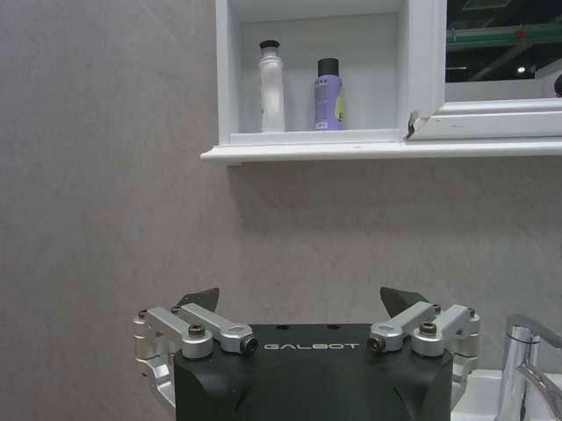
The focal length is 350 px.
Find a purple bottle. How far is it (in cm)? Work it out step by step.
Location: (328, 82)
Opposite edges: (315, 94), (341, 94)
Span in pixels = 341 - 315 = 26 px
Physical span ≈ 4.1 cm
Distance from the camera = focal length * physical span / span in pixels = 350 * 4.1 / 26 = 55.2 cm
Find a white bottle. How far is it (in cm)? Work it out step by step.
Location: (270, 63)
Opposite edges: (261, 86), (282, 86)
Span in pixels = 282 - 261 = 21 px
Physical span ≈ 3.3 cm
Distance from the camera = focal length * physical span / span in pixels = 350 * 3.3 / 21 = 55.0 cm
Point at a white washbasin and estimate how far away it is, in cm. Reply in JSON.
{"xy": [477, 405], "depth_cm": 58.1}
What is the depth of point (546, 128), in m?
0.46
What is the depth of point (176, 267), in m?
0.67
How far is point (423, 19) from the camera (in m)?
0.47
